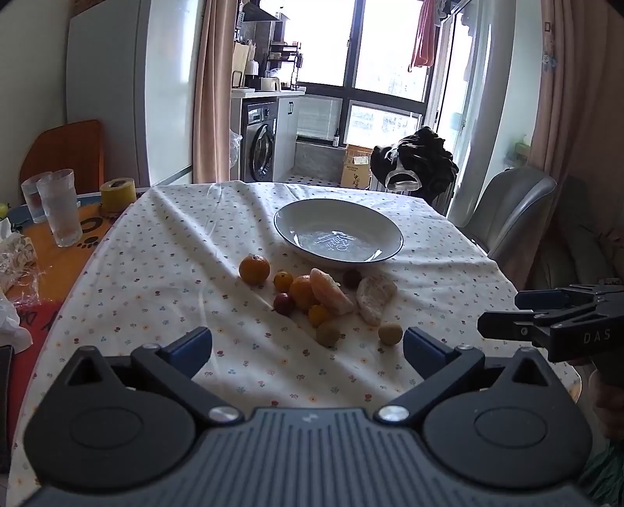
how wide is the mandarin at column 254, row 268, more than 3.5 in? no
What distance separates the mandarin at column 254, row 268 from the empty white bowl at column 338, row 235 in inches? 7.4 in
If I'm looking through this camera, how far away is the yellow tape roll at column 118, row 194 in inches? 19.2 in
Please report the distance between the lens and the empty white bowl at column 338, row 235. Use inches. 19.5 in
